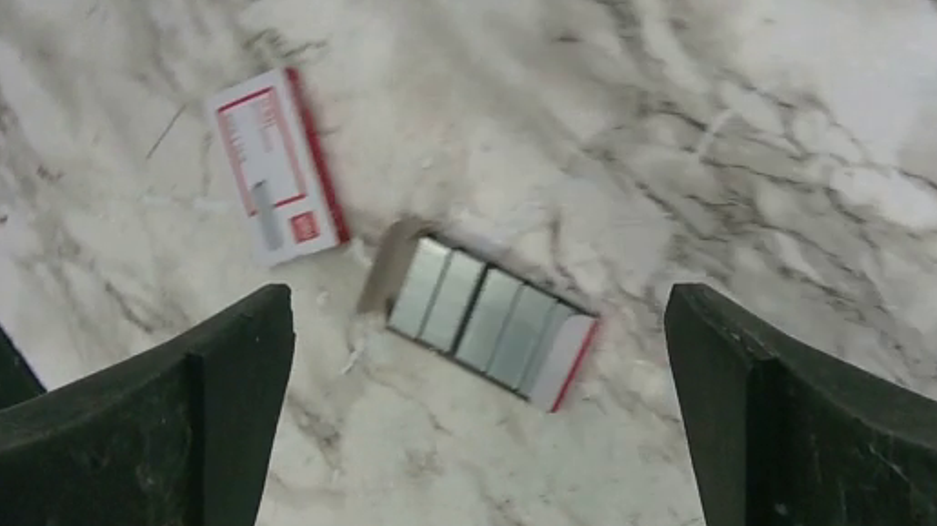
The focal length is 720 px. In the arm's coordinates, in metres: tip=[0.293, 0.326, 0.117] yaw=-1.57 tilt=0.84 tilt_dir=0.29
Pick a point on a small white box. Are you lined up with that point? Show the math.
Small white box: pixel (264, 122)
Going straight down, the gripper lands at: (576, 234)
Error right in the image ≈ -0.115 m
Error up in the image ≈ 0.039 m
Image right, in the arm's axes = (cos(yaw), sin(yaw)) = (cos(-1.57), sin(-1.57)) = (0.001, -1.000)
Image up, in the arm's axes = (-sin(yaw), cos(yaw)) = (1.000, 0.001)
Move = error right * image right + error up * image up = -0.115 * (0.001, -1.000) + 0.039 * (1.000, 0.001) = (0.039, 0.115) m
Goal = tip + move = (0.293, 0.326) + (0.039, 0.115) = (0.332, 0.441) m
Length of the move = sqrt(0.039^2 + 0.115^2) = 0.121 m
Lined up (within 0.02 m)? 0.121 >= 0.02, so no
